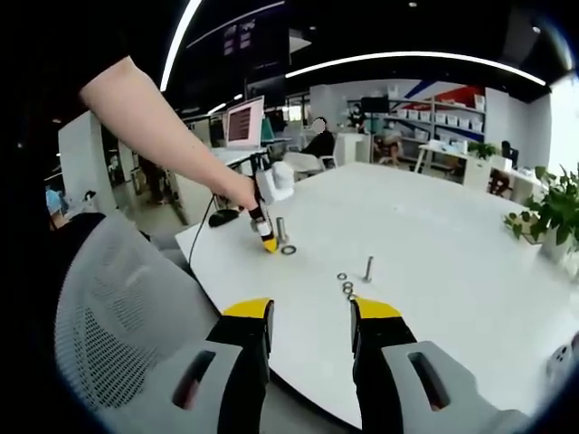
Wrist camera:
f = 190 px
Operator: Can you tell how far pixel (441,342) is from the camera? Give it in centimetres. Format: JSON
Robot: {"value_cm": 19.1}
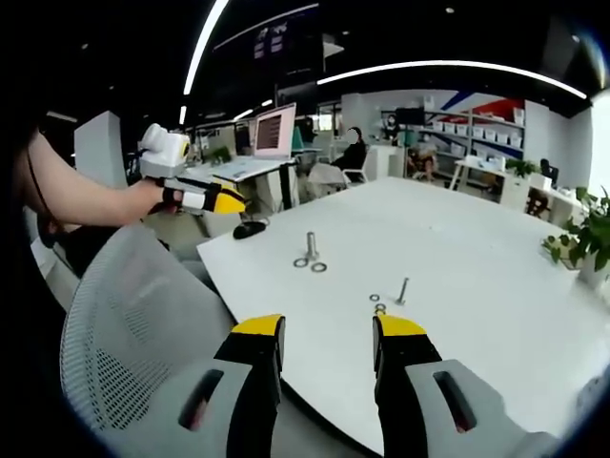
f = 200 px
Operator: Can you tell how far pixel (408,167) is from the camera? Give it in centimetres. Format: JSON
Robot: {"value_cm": 407.0}
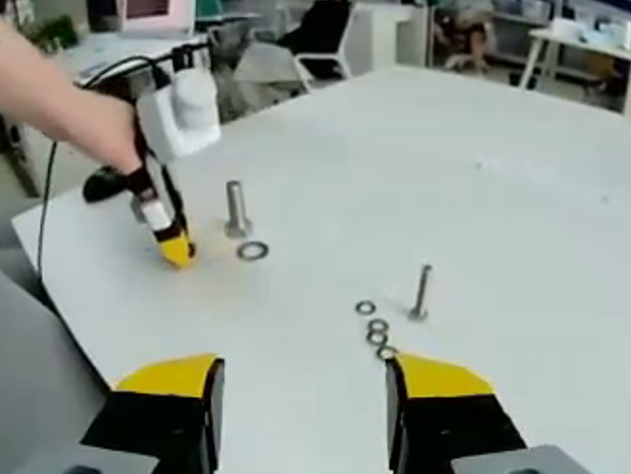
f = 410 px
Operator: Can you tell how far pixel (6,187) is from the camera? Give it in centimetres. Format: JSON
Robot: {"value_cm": 212.6}
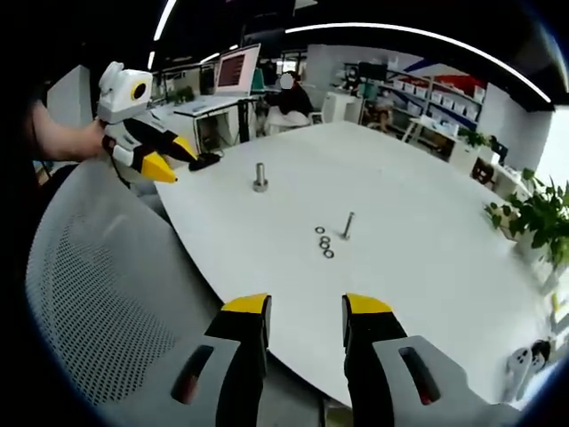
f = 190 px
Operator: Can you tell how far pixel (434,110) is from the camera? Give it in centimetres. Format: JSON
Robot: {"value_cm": 336.2}
